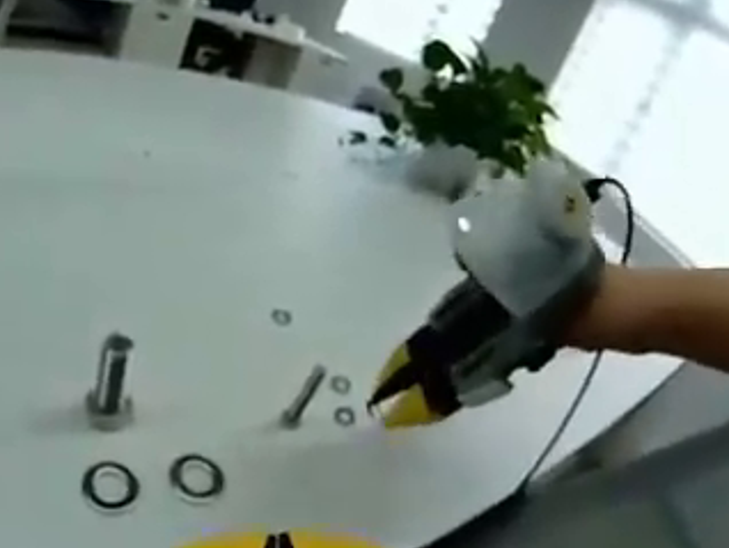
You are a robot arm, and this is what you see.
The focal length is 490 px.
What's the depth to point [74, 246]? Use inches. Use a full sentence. From the lens, point [74, 246] is about 15.7 inches away.
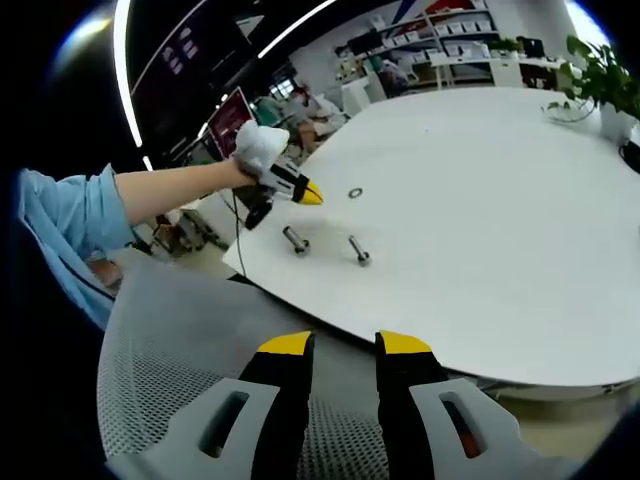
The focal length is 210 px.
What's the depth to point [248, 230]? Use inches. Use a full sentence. From the lens, point [248, 230] is about 25.5 inches away.
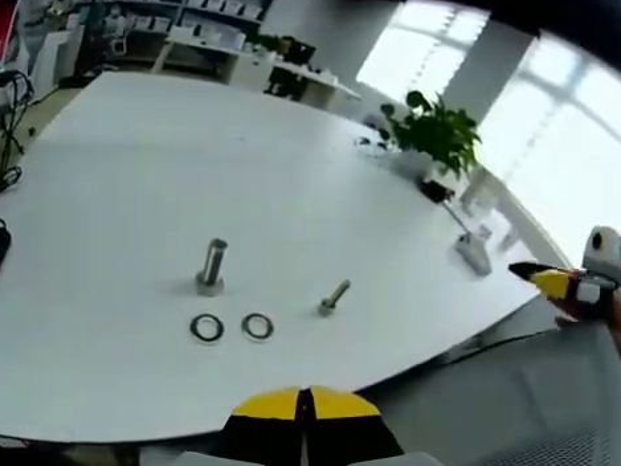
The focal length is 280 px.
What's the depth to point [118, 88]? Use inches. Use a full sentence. From the lens, point [118, 88] is about 26.0 inches away.
